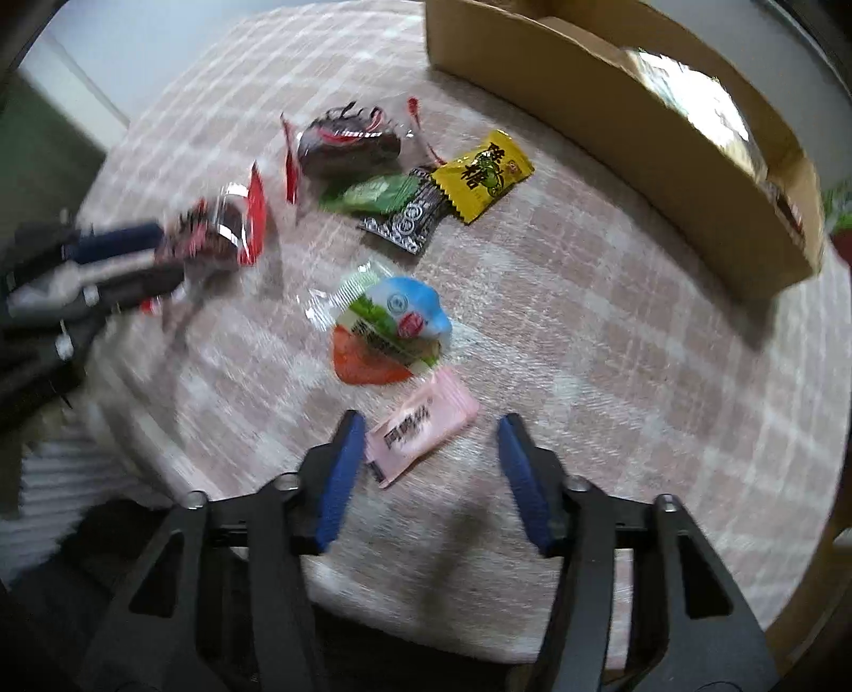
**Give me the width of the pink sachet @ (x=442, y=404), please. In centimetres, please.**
approx. 2.0 cm

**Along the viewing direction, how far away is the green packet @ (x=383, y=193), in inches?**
approx. 5.2 in

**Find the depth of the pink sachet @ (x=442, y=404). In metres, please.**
approx. 0.118 m

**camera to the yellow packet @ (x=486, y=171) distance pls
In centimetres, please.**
approx. 13.1 cm

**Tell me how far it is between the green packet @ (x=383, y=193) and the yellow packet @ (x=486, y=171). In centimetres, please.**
approx. 4.6 cm

